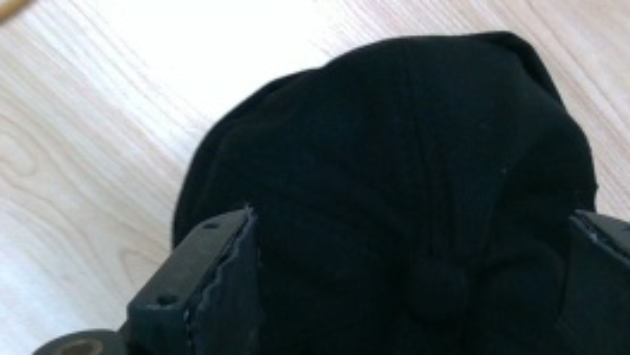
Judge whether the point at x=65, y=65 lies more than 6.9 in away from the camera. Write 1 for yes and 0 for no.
1

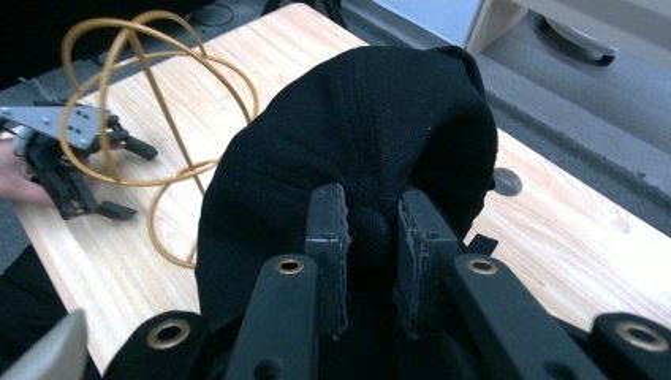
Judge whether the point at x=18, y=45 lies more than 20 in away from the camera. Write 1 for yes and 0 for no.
1

